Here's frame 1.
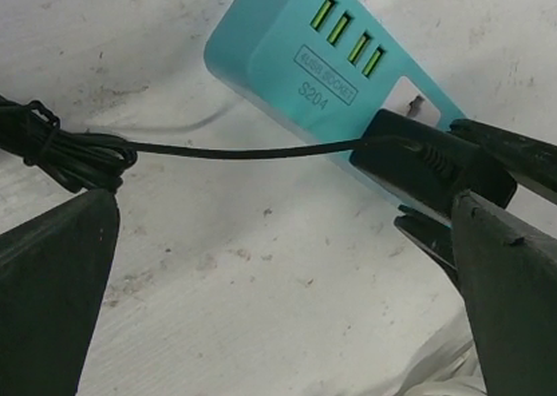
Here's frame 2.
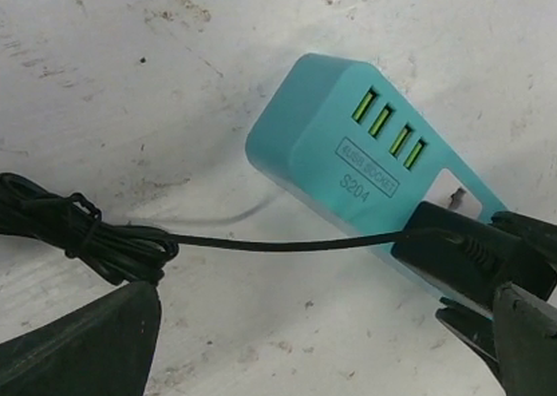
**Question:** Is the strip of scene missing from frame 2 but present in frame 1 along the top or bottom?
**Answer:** bottom

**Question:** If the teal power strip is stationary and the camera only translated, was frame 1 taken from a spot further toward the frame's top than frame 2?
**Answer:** no

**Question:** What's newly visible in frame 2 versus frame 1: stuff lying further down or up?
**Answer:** up

